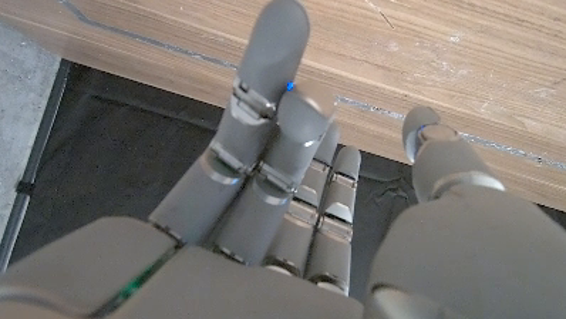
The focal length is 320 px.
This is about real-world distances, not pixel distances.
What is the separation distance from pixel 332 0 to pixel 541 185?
0.530 metres

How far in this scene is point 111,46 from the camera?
543 mm

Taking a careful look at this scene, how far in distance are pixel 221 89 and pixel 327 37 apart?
0.303m

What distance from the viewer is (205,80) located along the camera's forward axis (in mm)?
557

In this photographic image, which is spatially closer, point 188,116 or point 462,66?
point 462,66

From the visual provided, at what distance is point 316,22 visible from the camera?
0.971 ft

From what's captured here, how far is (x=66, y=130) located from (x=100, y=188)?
142mm

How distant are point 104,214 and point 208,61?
426mm

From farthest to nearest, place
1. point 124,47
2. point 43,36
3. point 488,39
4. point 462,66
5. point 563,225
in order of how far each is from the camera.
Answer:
point 563,225
point 43,36
point 124,47
point 462,66
point 488,39

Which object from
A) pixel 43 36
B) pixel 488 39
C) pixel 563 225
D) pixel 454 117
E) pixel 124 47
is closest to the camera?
pixel 488 39

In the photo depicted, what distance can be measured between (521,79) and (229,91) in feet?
1.416

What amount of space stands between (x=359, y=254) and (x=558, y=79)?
48.5cm

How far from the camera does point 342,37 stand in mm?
306

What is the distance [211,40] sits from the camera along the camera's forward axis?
15.93 inches

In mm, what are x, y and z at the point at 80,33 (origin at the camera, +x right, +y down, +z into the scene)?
(-307, -174, 530)

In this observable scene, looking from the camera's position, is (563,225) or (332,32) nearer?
(332,32)

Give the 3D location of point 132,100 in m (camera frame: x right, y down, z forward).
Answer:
(-0.319, -0.113, 0.724)

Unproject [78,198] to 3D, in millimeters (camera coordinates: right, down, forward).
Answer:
(-432, 81, 708)

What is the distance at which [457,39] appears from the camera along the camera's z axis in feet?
0.831

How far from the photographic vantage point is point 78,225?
0.700 m

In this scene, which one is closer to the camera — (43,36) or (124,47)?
(124,47)

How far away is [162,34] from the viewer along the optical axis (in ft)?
1.427

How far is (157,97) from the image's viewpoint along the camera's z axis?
2.358 ft
